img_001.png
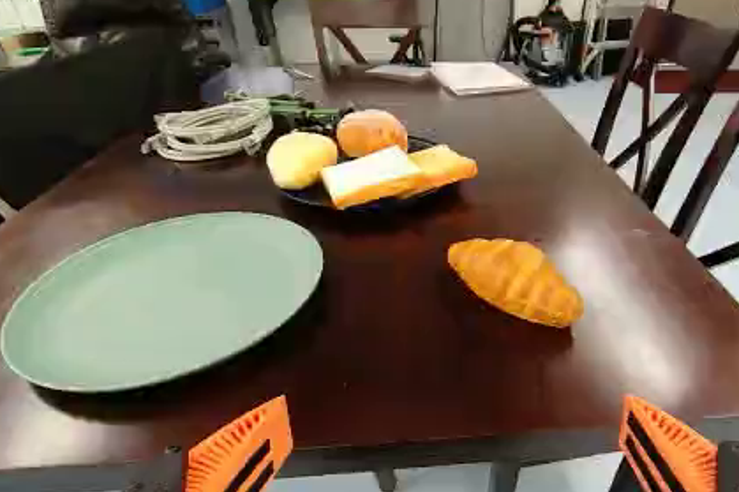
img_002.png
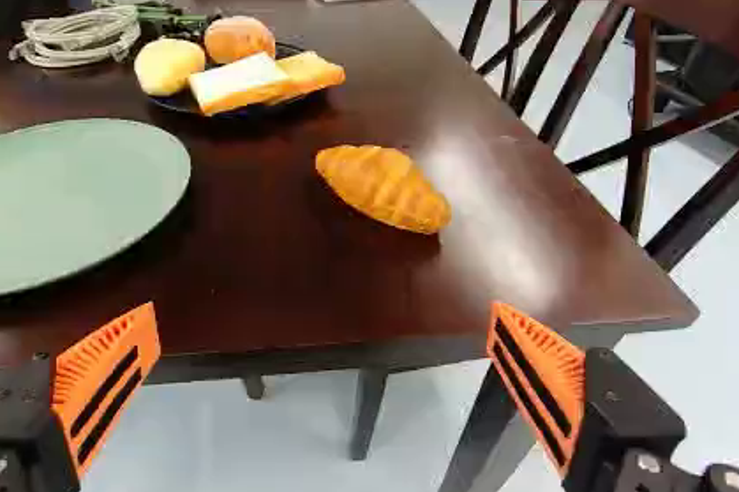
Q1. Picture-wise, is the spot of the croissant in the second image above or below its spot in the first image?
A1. above

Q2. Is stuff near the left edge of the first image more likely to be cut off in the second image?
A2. yes

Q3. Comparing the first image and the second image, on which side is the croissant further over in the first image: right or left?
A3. right

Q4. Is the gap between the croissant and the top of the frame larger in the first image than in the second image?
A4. yes

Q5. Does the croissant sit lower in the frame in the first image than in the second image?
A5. yes

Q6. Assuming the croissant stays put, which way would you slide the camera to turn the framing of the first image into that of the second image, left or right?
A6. right

